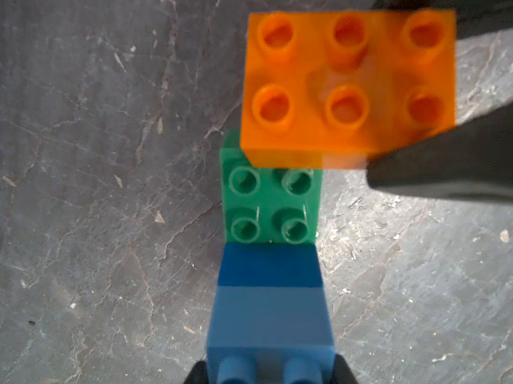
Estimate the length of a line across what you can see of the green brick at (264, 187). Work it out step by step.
Real size ≈ 3.1 cm
Edges: (221, 187), (321, 187)
Size in the image = 321 − 221 = 100 px
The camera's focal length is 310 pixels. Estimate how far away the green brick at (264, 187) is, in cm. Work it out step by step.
Distance from the camera = focal length × real size / size in the image = 310 × 3.1 / 100 = 9.6 cm
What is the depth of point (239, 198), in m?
0.098
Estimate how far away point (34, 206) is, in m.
0.153
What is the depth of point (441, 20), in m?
0.070
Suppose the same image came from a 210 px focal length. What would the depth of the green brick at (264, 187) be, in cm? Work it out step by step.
Distance from the camera = focal length × real size / size in the image = 210 × 3.1 / 100 = 6.5 cm
